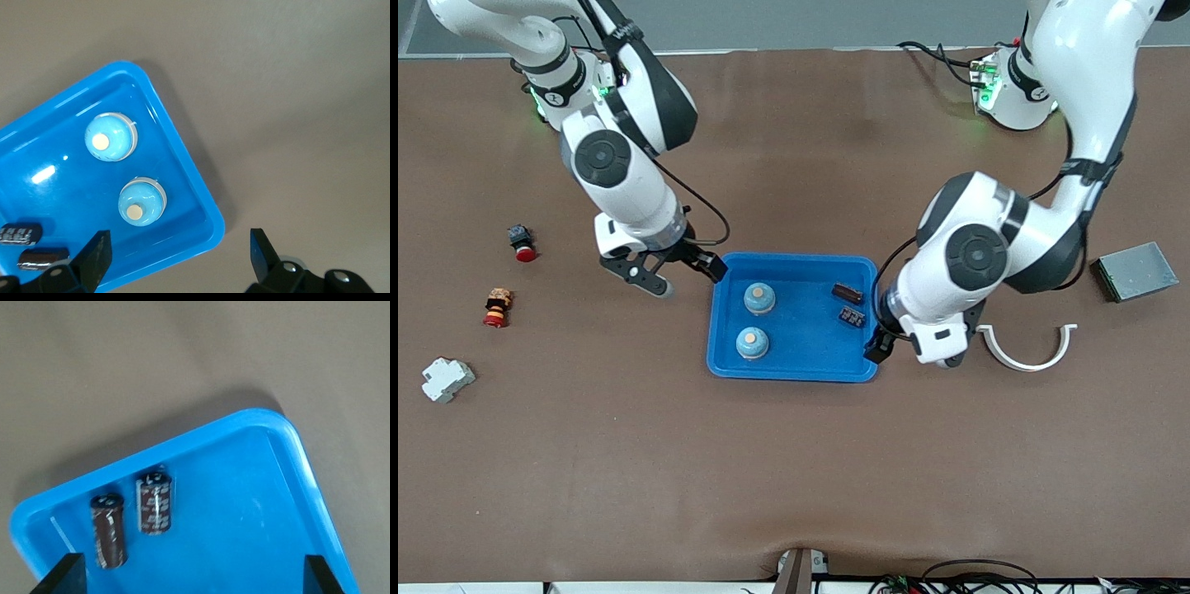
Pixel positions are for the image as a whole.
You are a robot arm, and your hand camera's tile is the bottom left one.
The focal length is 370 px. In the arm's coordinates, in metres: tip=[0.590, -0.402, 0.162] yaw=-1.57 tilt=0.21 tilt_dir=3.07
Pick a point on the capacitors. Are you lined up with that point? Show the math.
Capacitors: at (108, 531)
Where the gripper would land: (208, 450)
Error right in the picture ≈ -0.087 m
Error up in the picture ≈ -0.064 m
Picture right, in the arm's axes = (cos(yaw), sin(yaw)) = (cos(-1.57), sin(-1.57)) = (0.001, -1.000)
Picture up, in the arm's axes = (-sin(yaw), cos(yaw)) = (1.000, 0.001)
Move = error right · picture right + error up · picture up = -0.087 · (0.001, -1.000) + (-0.064) · (1.000, 0.001) = (-0.064, 0.087) m
Goal = tip + move = (0.590, -0.402) + (-0.064, 0.087) = (0.526, -0.315) m
Distance to move = √((-0.064)² + 0.087²) = 0.108 m
Lined up (within 0.02 m)? 0.108 ≥ 0.02, so no
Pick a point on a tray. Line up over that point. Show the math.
Tray: at (234, 507)
Where the gripper would land: (208, 450)
Error right in the picture ≈ 0.022 m
Error up in the picture ≈ -0.055 m
Picture right, in the arm's axes = (cos(yaw), sin(yaw)) = (cos(-1.57), sin(-1.57)) = (0.001, -1.000)
Picture up, in the arm's axes = (-sin(yaw), cos(yaw)) = (1.000, 0.001)
Move = error right · picture right + error up · picture up = 0.022 · (0.001, -1.000) + (-0.055) · (1.000, 0.001) = (-0.055, -0.022) m
Goal = tip + move = (0.590, -0.402) + (-0.055, -0.022) = (0.535, -0.424) m
Distance to move = √((-0.055)² + (-0.022)²) = 0.059 m
Lined up before moving (within 0.02 m)? 0.059 ≥ 0.02, so no
